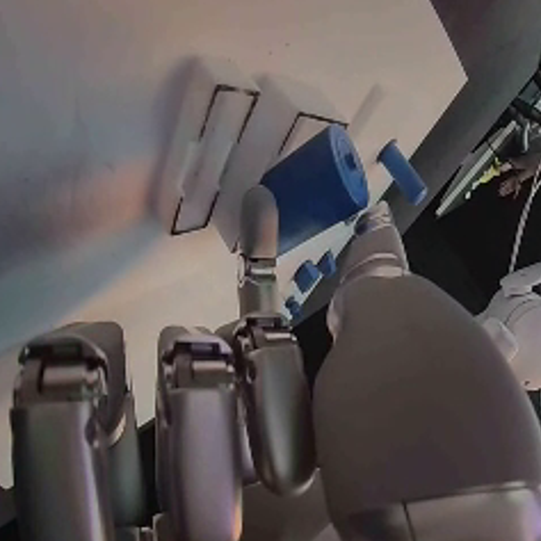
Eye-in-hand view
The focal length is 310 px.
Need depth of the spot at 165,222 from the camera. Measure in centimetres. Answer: 12.0 cm
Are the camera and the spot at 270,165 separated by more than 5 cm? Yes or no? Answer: Yes
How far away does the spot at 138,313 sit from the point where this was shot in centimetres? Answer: 16.8 cm
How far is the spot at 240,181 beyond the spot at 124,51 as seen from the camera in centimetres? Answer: 5.0 cm
